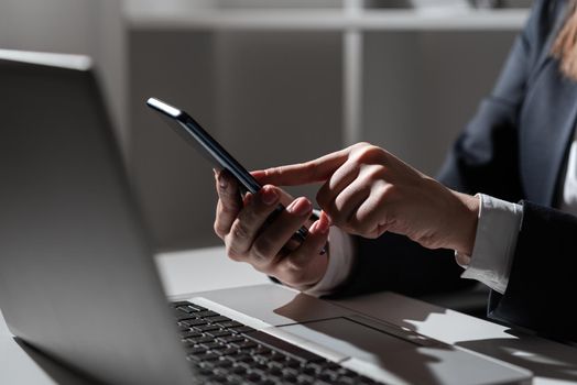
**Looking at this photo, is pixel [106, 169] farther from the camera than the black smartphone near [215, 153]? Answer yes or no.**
No

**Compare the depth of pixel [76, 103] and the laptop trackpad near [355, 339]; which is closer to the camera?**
Pixel [76, 103]

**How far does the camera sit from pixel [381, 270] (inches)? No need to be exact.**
49in

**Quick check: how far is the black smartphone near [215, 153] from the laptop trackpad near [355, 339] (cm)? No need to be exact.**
16cm

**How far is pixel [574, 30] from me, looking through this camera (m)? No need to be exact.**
1.44m

